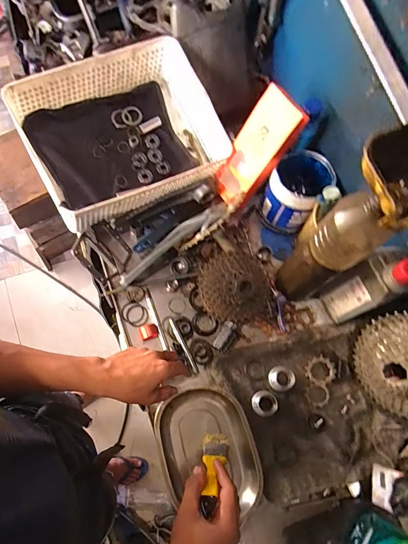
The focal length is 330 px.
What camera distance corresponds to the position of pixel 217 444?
0.499m

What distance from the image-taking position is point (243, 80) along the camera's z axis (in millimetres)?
764

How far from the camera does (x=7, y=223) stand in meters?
1.525

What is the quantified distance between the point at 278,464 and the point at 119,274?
0.433m

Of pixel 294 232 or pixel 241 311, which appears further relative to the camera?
pixel 294 232

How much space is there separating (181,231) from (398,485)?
523 mm

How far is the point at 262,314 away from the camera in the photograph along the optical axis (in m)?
0.628

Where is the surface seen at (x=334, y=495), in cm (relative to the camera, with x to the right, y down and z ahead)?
(21.7, 38.1, 52.1)

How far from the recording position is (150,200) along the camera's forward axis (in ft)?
2.094

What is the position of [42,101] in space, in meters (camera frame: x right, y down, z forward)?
(-0.299, -0.290, 0.635)

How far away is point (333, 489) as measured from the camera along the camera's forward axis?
1.721 feet

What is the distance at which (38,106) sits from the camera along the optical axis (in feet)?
2.082

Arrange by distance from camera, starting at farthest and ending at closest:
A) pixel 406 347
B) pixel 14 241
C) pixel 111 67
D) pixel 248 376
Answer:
1. pixel 14 241
2. pixel 111 67
3. pixel 248 376
4. pixel 406 347

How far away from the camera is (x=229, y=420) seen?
1.754 feet

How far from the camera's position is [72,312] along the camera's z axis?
1.450 m

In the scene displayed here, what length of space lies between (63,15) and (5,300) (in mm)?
1102

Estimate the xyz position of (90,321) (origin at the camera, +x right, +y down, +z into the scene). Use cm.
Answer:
(-53.7, 24.3, 144.7)

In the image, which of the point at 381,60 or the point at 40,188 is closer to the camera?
the point at 381,60

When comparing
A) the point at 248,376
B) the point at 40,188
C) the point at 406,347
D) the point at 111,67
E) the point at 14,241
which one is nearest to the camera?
the point at 406,347

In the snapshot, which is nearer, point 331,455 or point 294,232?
point 331,455

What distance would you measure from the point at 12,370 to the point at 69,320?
1159 mm

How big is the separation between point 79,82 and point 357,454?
0.820 m

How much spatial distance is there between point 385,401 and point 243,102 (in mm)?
623
